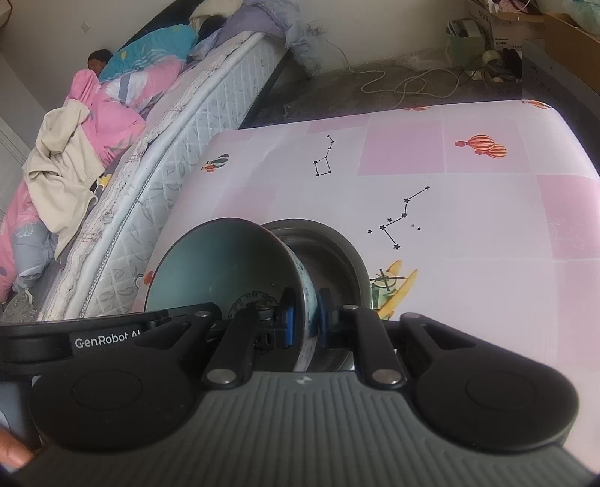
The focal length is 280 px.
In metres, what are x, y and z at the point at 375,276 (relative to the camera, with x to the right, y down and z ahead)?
(0.063, 0.042, 0.237)

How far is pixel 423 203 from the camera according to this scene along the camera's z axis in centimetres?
25.6

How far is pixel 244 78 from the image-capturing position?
3.289 feet

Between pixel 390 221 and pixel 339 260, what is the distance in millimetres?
78

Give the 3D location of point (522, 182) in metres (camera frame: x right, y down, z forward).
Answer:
(0.219, -0.046, 0.214)

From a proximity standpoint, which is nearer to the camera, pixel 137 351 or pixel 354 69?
pixel 137 351

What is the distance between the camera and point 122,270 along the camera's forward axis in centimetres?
56.7

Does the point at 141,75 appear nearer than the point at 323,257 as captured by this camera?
No

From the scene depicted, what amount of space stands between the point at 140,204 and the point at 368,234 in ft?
1.96

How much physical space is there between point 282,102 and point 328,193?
1390 mm

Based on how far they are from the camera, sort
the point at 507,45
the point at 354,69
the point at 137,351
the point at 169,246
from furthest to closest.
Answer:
1. the point at 354,69
2. the point at 507,45
3. the point at 169,246
4. the point at 137,351

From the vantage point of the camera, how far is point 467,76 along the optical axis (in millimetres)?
1004

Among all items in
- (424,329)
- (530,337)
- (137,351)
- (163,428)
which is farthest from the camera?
(530,337)

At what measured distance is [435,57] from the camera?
1.16 m

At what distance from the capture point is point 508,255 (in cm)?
19.0

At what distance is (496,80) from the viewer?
0.81 metres

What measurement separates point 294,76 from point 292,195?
4.974ft

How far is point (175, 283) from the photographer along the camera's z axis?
16.4cm

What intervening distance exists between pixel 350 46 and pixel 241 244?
5.343ft

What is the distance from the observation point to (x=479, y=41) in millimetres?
846

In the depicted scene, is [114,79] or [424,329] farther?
[114,79]

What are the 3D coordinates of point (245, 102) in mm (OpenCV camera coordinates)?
(-230, -502, 1015)

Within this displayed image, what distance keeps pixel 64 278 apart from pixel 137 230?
23.1 centimetres
